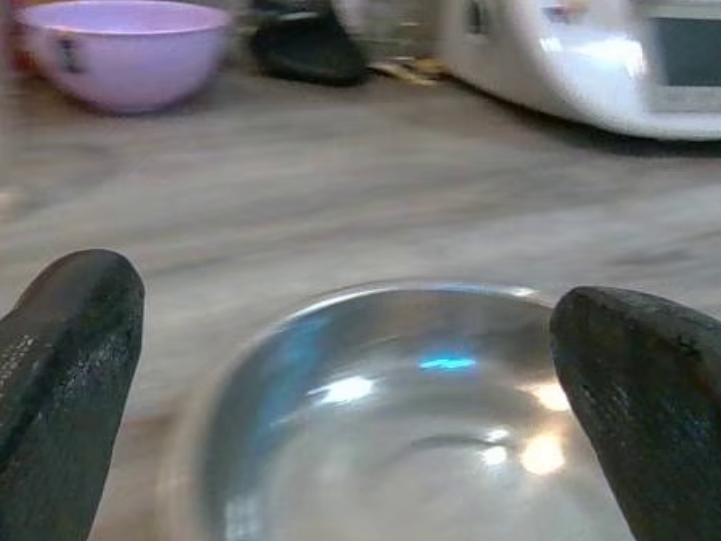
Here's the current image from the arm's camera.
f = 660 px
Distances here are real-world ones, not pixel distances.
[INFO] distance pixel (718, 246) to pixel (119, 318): 34.0cm
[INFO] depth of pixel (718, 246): 34.7cm
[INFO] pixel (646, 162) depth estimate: 45.9cm
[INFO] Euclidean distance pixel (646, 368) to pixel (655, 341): 0.4cm
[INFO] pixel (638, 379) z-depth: 8.4cm
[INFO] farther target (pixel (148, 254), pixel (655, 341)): Pixel (148, 254)
